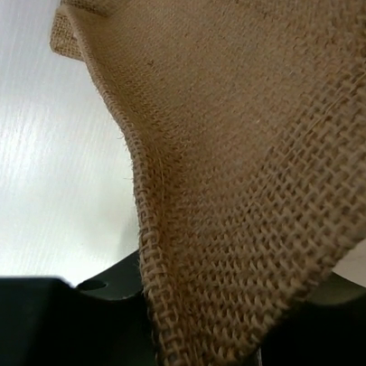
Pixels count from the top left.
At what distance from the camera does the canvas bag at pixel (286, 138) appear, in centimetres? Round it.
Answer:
8 centimetres
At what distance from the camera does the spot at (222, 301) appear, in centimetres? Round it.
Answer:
7 centimetres
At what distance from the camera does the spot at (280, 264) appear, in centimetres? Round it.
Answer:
7 centimetres
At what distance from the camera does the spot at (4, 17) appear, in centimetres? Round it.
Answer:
23 centimetres
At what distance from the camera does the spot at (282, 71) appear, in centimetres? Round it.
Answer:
9 centimetres
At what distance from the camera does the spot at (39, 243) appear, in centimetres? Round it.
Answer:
31 centimetres
